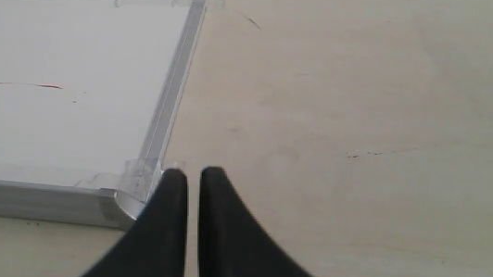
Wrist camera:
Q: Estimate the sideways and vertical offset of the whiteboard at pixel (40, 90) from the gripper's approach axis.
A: left by 14.1 cm, down by 8.6 cm
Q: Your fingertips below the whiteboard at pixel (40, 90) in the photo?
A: yes
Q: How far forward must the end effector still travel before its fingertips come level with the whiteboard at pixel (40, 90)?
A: 29.4 cm
